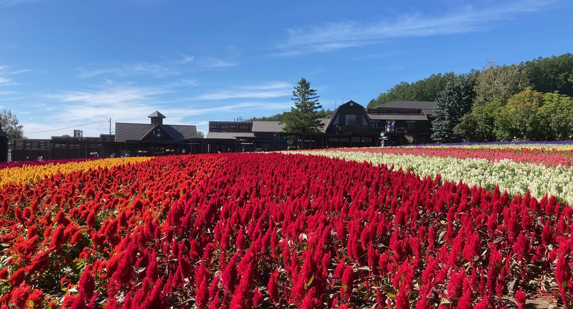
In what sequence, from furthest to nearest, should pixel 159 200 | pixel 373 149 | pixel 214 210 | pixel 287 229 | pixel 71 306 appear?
pixel 373 149
pixel 159 200
pixel 214 210
pixel 287 229
pixel 71 306

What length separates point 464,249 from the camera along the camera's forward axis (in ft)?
9.62

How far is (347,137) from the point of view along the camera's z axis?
151ft

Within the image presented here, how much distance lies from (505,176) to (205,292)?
837cm

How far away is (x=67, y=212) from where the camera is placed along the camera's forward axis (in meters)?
5.31

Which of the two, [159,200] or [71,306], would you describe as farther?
[159,200]

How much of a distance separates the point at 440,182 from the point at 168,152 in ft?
145

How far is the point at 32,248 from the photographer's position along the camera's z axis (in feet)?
9.34

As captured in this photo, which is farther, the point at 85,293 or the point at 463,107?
the point at 463,107

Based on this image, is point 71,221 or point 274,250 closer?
point 274,250

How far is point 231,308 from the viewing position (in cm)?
198

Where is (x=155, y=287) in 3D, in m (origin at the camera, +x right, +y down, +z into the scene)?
(-0.73, 0.74, 2.01)

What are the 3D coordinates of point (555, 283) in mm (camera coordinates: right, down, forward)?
(2273, 1088, 3053)

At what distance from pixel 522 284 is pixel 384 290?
136 cm

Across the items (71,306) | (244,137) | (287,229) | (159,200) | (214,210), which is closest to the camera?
(71,306)

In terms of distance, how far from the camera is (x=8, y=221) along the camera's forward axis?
3.88 m

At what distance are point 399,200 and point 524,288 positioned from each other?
2.71 metres

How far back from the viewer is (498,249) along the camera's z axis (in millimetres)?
3623

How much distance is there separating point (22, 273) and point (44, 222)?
1403 mm

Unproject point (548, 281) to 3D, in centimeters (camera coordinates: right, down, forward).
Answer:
(220, 107, 304)

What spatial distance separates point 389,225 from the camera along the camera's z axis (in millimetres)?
3682

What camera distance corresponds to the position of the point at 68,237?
314 cm

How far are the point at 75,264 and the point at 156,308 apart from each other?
1.71m
